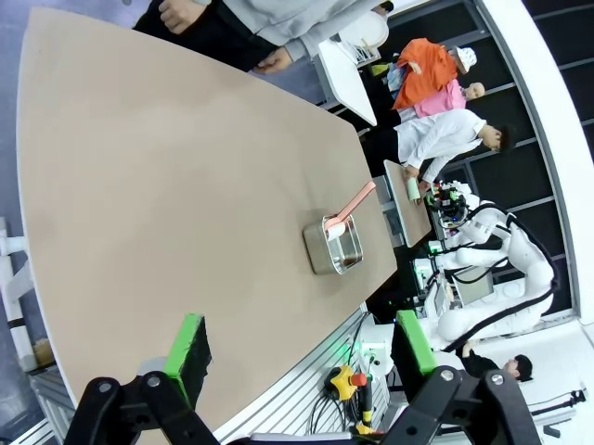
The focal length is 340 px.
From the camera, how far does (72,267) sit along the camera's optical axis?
11.45 inches

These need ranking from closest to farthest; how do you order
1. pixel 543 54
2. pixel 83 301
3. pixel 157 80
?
pixel 83 301 → pixel 157 80 → pixel 543 54

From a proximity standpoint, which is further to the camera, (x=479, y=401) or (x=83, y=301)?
(x=83, y=301)

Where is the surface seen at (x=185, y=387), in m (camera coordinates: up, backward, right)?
(-0.056, -0.105, -0.039)

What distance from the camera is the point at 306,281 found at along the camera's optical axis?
67.0 centimetres

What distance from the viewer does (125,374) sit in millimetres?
305

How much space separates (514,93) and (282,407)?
4.443 metres

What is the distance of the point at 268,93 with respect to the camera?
0.754 metres

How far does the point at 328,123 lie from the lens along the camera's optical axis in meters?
1.037

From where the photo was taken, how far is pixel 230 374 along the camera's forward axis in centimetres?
43.1

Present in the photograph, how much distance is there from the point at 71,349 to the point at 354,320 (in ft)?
3.265

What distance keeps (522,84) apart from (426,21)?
1.524m

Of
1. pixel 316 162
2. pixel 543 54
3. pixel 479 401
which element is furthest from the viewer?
pixel 543 54

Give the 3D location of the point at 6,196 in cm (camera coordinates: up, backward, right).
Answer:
(10.2, -79.8, -92.7)

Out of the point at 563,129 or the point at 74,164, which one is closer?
the point at 74,164

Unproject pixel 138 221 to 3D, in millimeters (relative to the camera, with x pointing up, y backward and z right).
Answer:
(8, -378, -189)

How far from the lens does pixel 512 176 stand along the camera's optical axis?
12.251ft

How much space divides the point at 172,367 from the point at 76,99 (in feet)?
1.234

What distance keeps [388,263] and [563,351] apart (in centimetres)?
375.2

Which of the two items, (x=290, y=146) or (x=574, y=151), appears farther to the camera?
(x=574, y=151)

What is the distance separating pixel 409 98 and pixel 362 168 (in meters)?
1.883

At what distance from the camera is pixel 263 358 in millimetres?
496

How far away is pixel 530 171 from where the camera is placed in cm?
358.9
